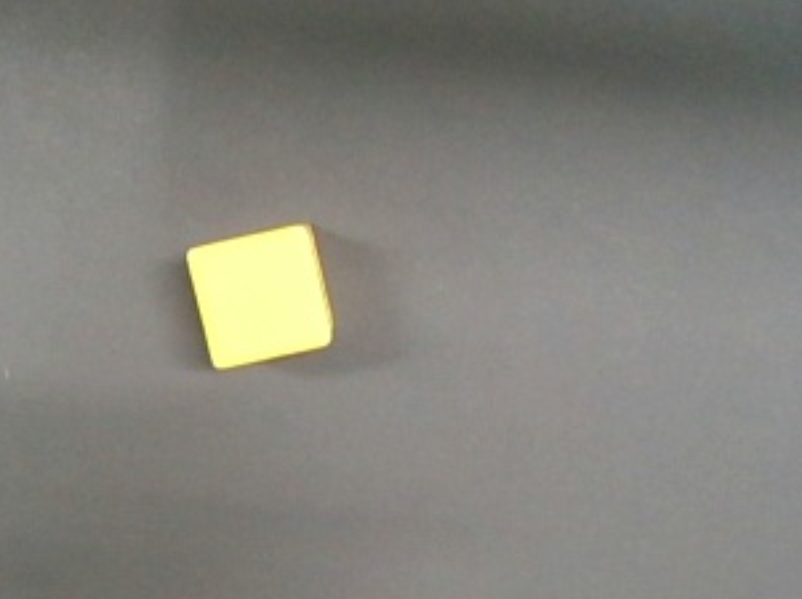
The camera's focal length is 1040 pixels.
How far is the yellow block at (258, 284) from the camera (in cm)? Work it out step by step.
Actual size ≈ 5.0 cm
Edges: (248, 234), (274, 357)
Size in the image = √((274 − 248)² + (357 − 234)²) = 126 px
Distance from the camera = focal length × actual size ÷ size in the image = 1040 × 5.0 ÷ 126 = 41.3 cm
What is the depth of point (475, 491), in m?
0.478
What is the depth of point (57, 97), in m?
0.454
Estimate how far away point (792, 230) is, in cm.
45.4
